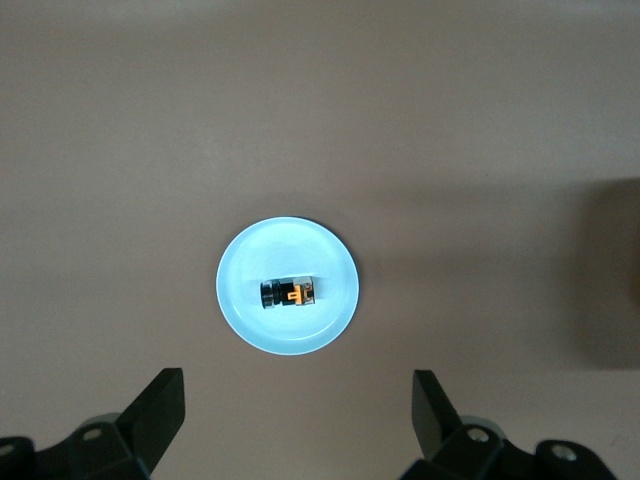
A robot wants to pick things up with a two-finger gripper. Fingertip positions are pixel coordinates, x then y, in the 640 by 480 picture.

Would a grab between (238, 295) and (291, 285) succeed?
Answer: No

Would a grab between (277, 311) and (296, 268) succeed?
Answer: Yes

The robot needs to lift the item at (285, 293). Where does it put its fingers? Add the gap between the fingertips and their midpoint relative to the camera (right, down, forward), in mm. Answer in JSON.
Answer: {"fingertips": [[287, 270], [292, 308]], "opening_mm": 52, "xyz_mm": [-44, 59, 508]}

